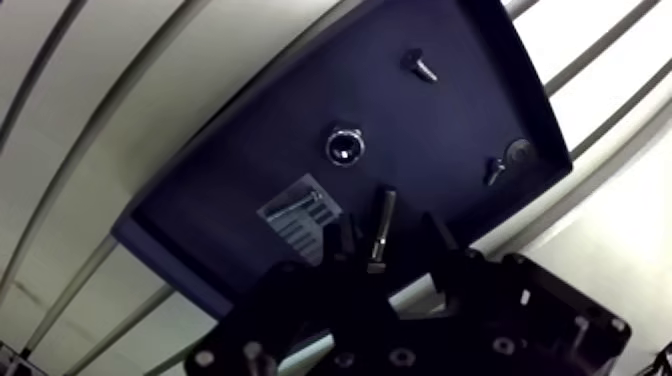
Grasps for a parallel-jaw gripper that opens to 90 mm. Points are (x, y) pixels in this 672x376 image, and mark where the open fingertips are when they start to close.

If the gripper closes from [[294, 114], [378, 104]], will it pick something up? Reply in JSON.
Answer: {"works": false, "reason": "slips"}

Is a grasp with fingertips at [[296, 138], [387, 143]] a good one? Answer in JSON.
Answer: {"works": true}

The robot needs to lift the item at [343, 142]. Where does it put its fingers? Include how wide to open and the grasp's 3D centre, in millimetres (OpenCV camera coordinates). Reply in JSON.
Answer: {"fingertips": [[302, 148], [383, 134]], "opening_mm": 39, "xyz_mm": [10, -24, 181]}

